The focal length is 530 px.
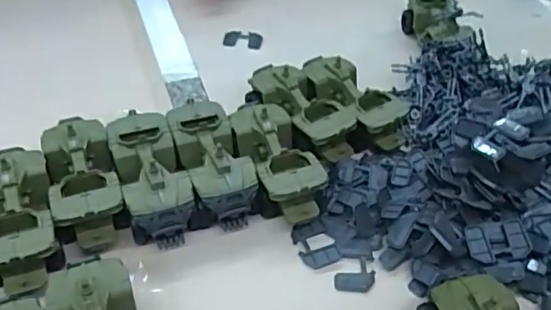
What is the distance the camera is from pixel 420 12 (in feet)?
3.127

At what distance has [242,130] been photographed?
0.709 meters

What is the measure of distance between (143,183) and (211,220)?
94 mm

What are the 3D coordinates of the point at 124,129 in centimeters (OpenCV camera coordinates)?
(-19.9, -3.3, 70.0)

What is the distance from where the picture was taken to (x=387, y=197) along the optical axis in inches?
26.70

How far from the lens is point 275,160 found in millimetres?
661

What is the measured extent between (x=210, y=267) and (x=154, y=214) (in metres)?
0.090

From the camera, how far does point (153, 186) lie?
1.997ft

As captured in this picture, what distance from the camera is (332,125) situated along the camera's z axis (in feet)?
2.351

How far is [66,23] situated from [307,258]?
716 mm

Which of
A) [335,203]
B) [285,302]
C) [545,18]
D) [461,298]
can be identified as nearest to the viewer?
[461,298]

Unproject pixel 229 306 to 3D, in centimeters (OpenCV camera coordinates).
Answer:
(-5.1, 16.9, 59.3)

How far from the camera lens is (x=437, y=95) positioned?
2.581 feet

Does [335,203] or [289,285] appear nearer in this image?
[289,285]

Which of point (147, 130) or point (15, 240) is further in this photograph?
point (147, 130)

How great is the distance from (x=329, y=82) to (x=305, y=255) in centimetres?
28.7

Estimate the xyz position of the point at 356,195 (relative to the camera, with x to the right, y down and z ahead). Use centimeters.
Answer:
(10.2, 5.1, 67.6)

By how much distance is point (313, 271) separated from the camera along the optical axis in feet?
2.046

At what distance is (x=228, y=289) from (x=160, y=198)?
12.9 cm

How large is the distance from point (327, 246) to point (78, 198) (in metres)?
0.295

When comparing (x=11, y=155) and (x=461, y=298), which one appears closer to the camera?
(x=461, y=298)

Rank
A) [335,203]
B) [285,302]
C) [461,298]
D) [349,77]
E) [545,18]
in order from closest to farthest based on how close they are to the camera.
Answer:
1. [461,298]
2. [285,302]
3. [335,203]
4. [349,77]
5. [545,18]

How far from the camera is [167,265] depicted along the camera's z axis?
616 mm
